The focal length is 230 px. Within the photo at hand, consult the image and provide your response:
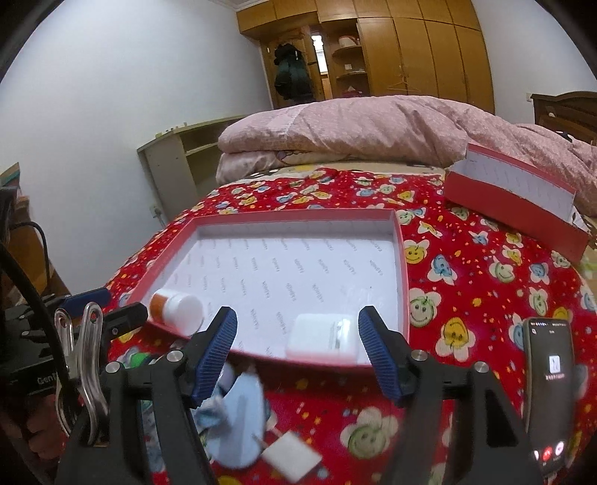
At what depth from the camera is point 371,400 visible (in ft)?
0.433

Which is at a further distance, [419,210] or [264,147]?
[264,147]

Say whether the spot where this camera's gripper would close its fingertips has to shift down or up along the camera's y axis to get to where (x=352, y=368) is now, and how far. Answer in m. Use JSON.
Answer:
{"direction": "down", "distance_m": 0.039}

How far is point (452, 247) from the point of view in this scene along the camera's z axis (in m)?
0.227

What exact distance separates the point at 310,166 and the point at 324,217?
45.6cm

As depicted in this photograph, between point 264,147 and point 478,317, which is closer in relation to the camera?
point 478,317

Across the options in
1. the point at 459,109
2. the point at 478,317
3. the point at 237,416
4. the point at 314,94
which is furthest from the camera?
the point at 314,94

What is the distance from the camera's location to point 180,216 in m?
0.499

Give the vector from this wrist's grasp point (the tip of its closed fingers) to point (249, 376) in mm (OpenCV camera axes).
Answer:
(-38, 57, 22)

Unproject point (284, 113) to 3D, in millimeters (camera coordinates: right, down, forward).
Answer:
(-51, -516, 755)

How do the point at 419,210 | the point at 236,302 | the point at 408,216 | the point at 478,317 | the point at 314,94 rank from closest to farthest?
the point at 478,317, the point at 236,302, the point at 408,216, the point at 419,210, the point at 314,94

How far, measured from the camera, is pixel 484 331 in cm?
13.8

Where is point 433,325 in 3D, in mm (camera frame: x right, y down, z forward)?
(113, 62, 161)

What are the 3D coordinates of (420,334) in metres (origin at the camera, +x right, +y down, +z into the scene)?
(0.099, 0.068, 0.161)

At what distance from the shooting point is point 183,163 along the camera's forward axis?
1.167 meters

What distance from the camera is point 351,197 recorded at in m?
0.392

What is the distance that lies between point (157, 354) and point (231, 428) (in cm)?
11.6

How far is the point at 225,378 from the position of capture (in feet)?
0.481

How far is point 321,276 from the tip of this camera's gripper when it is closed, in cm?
10.1

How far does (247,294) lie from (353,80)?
323.7 cm

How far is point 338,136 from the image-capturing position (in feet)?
2.046

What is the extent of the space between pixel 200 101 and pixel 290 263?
2112 mm

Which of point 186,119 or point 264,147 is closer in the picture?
point 264,147

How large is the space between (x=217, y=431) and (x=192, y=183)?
1375 mm

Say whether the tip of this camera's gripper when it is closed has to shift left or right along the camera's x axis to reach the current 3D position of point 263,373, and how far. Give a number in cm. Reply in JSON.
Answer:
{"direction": "left", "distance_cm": 2.9}

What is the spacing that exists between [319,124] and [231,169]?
0.358 metres

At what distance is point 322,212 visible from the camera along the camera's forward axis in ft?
0.869
